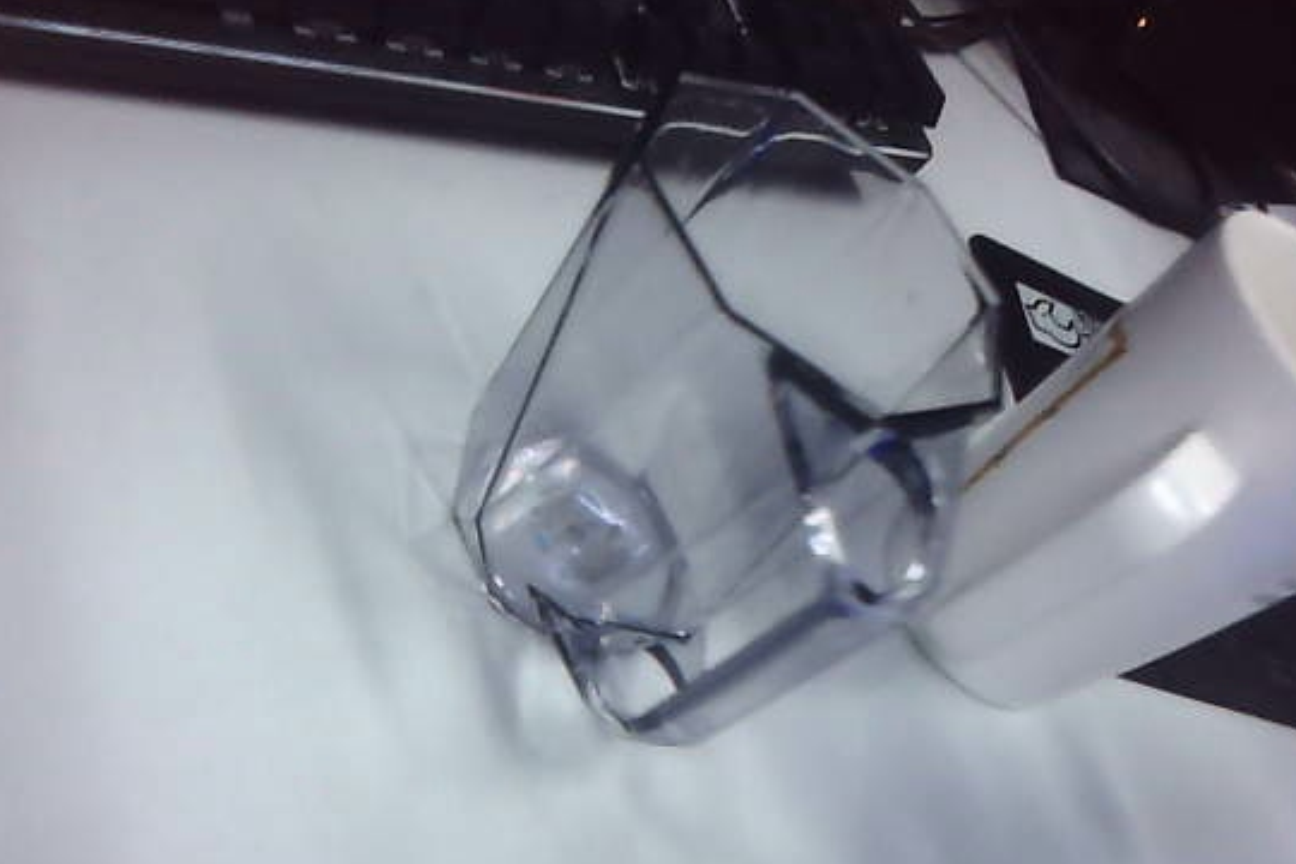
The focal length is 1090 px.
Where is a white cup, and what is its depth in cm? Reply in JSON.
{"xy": [1206, 462], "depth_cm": 23.1}
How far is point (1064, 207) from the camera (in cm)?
52.4
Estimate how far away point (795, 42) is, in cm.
36.0
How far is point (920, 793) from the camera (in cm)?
27.7
